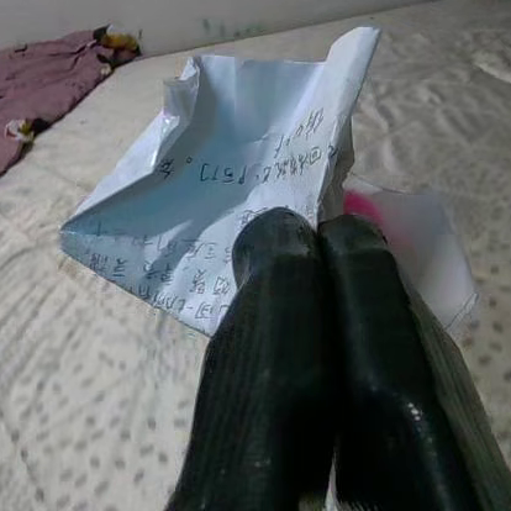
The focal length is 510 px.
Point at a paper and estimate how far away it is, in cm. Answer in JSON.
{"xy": [247, 137], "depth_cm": 14.3}
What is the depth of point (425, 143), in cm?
56.4
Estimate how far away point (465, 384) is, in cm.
6.5
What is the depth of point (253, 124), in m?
0.143
